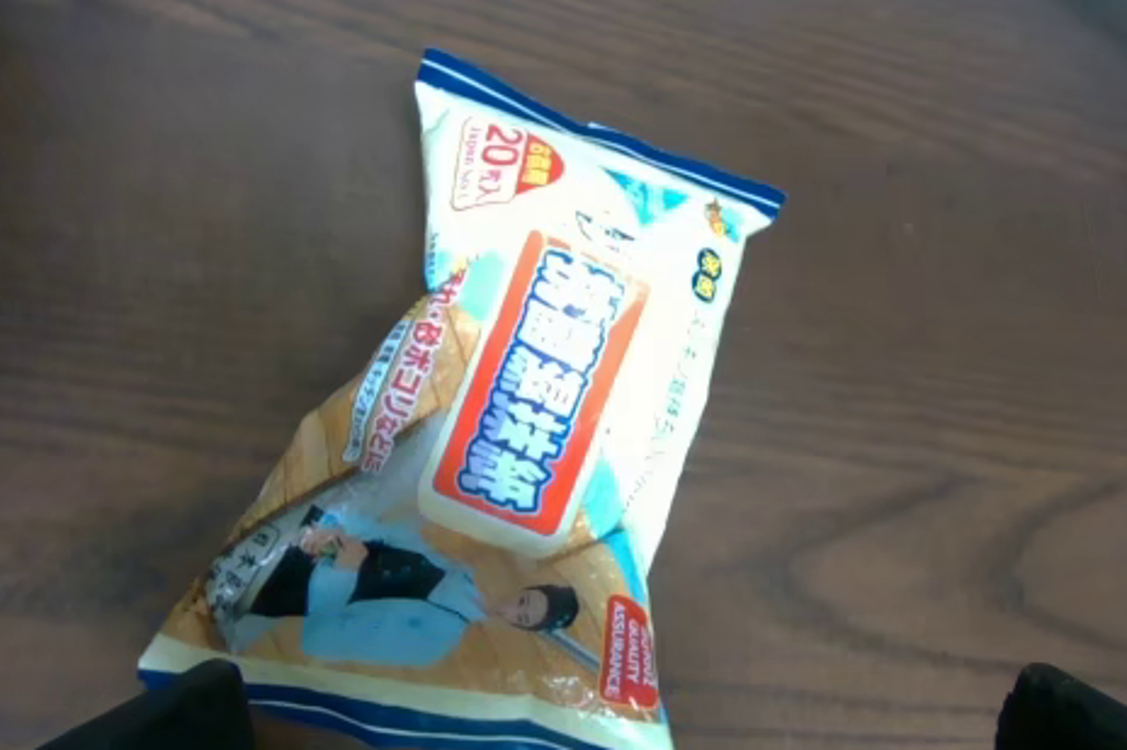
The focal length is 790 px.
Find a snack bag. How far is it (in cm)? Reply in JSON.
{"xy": [416, 600], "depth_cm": 20.3}
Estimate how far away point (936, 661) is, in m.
0.276
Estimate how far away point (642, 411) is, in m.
0.241
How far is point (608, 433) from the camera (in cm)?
23.6
